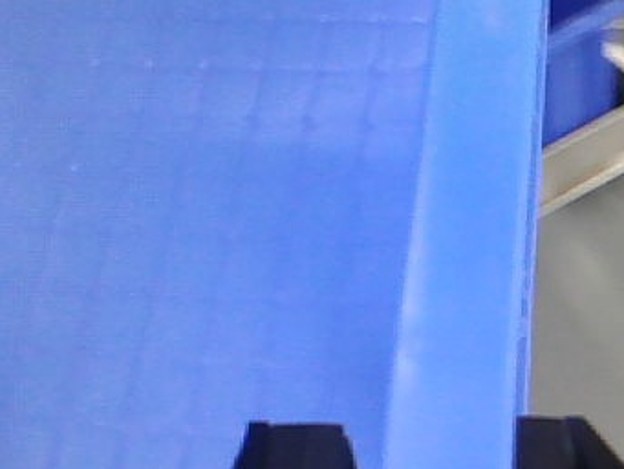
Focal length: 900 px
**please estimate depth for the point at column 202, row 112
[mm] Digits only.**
318

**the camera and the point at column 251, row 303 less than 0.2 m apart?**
no

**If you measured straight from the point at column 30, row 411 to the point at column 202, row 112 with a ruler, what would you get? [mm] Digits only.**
113

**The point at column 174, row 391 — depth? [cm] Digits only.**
27.5

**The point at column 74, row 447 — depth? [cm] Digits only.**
26.1

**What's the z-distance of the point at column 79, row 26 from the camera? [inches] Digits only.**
13.8

